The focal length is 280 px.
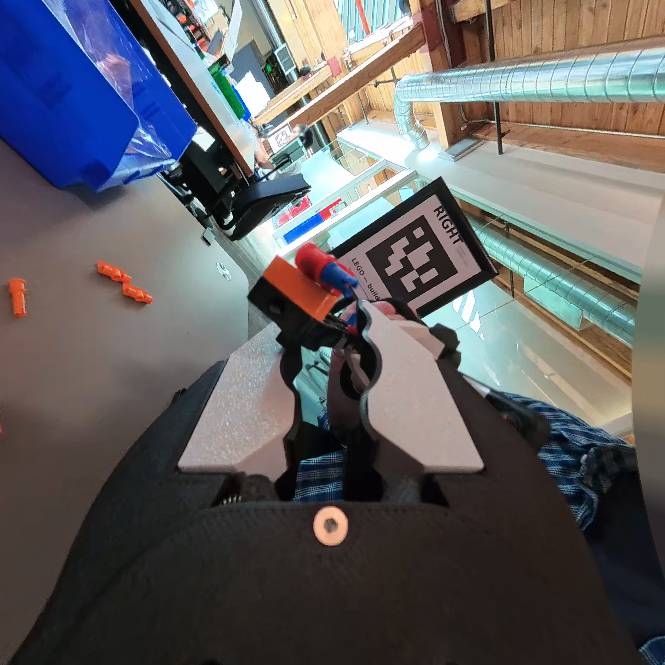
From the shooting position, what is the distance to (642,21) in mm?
1899

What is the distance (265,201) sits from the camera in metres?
1.91

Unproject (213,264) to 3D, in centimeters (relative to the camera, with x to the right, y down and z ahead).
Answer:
(-19.6, -11.2, 45.8)

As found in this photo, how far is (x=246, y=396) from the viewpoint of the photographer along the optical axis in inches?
3.15

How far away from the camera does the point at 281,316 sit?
8.3 centimetres

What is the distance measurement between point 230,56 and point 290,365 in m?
3.44

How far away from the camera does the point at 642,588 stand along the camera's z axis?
0.704 feet

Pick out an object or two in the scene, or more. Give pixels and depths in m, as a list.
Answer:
- sub-assembly (298, 293): 0.077 m
- blue bin (72, 107): 0.213 m

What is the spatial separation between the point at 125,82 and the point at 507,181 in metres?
3.38

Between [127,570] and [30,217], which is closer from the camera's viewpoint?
[127,570]

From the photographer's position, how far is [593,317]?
2.35m

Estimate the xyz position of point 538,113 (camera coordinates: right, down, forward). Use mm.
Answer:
(2146, -2279, 2902)

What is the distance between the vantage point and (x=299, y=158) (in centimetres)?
246.8

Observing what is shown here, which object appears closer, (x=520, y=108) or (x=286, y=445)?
(x=286, y=445)

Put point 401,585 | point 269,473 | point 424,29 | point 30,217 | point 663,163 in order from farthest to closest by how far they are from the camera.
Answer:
point 424,29 > point 663,163 > point 30,217 > point 269,473 > point 401,585

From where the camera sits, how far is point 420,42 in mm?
3121

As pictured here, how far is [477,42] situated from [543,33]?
33.52 inches

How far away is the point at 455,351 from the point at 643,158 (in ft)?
10.38
